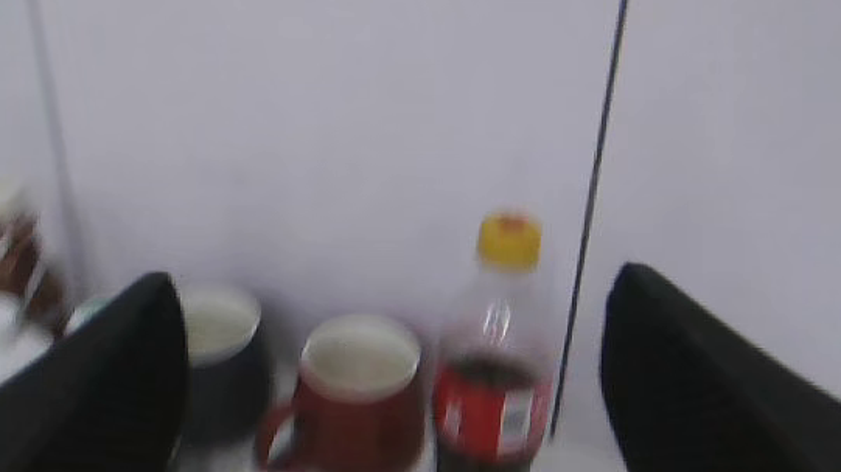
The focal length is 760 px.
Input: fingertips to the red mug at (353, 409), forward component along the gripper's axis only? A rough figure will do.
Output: 26 centimetres.
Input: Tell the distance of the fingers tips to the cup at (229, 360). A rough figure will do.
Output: 42 centimetres.
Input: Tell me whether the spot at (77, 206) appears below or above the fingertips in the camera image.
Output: Above.
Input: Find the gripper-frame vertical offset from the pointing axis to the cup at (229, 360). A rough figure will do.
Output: 25 centimetres down.
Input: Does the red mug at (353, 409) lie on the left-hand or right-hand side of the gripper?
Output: Left.
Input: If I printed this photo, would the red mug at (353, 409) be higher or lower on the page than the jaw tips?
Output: Lower.
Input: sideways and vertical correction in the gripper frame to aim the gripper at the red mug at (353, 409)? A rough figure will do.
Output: 2 centimetres left, 25 centimetres down.
